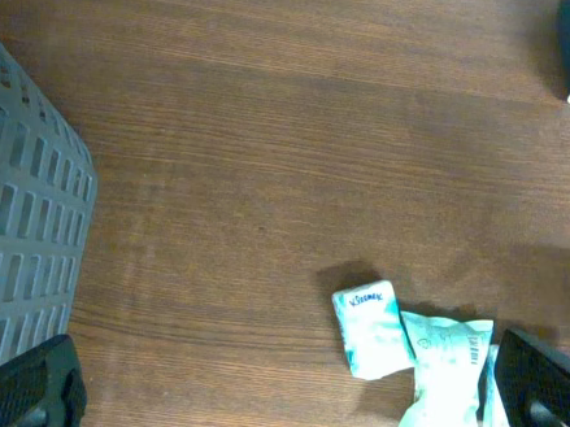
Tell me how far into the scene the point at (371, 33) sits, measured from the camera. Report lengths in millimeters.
435 mm
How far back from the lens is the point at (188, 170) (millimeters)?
407 mm
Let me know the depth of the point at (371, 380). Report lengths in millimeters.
379 mm
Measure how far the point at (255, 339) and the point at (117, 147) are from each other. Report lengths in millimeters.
225 mm
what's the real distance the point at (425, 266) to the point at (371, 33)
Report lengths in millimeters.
245 mm
